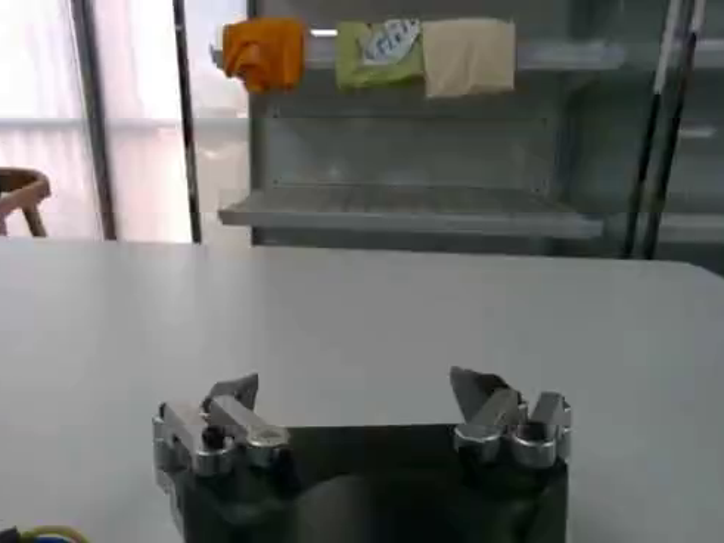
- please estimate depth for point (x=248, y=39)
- 107.6cm
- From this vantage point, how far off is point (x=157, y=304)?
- 44.7cm
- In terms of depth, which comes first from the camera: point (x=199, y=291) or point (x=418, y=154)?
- point (x=199, y=291)
